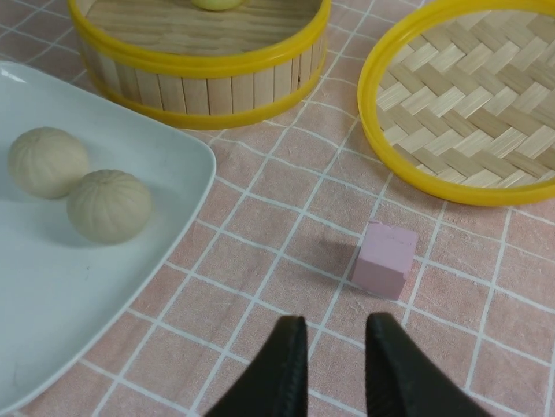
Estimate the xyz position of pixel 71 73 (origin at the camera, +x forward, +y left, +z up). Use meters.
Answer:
(0.493, 0.185, 0.122)

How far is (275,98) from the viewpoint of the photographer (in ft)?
1.481

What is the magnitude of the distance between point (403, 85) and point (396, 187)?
11.3cm

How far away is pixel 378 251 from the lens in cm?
33.5

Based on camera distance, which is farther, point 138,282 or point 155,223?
point 155,223

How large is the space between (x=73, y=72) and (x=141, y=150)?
132 millimetres

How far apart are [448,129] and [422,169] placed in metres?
0.055

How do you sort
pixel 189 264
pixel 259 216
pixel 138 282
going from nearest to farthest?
pixel 138 282
pixel 189 264
pixel 259 216

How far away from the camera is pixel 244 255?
374 mm

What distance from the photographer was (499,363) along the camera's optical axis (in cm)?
32.5

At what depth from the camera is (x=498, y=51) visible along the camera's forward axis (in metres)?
0.470

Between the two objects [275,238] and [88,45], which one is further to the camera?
[88,45]

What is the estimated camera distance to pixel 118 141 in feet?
1.409

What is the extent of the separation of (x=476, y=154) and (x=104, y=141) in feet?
0.986

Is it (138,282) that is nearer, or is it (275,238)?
(138,282)

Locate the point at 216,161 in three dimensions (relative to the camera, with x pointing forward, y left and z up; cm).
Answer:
(39.1, 4.5, 3.5)

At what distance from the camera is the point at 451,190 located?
1.295ft

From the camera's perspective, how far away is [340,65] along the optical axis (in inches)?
20.24

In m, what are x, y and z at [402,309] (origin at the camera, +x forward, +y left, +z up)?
(0.348, -0.084, -0.068)

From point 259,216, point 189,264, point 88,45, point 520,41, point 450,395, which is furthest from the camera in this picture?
point 520,41

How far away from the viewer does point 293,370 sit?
0.293ft

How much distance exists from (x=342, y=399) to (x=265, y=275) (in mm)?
98

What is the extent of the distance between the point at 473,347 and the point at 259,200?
187 millimetres
